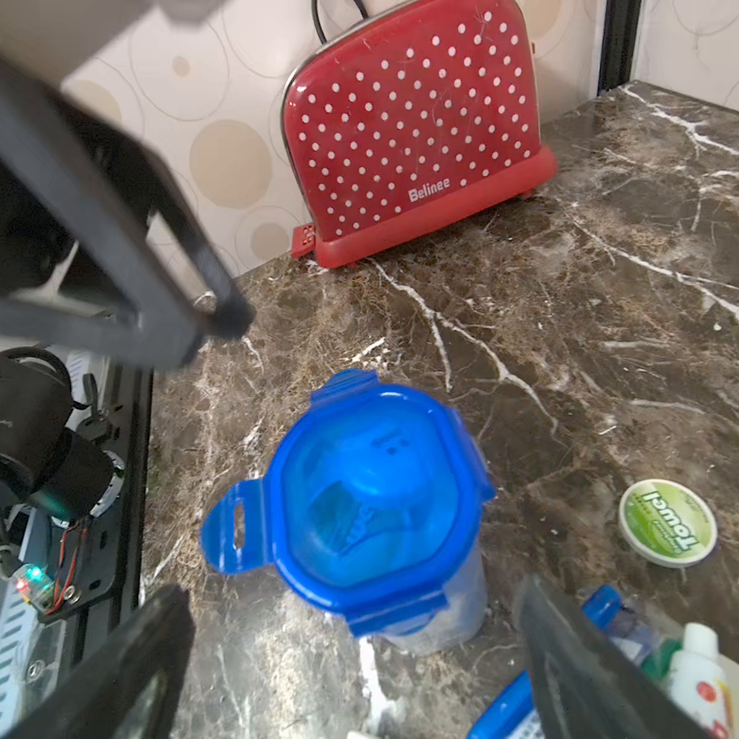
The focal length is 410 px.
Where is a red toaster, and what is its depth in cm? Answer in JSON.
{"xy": [411, 116], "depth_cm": 39.5}
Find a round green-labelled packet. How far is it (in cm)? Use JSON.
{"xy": [665, 516], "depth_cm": 23.9}
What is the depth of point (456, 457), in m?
0.155
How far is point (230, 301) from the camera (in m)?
0.168
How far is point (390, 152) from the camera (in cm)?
41.2
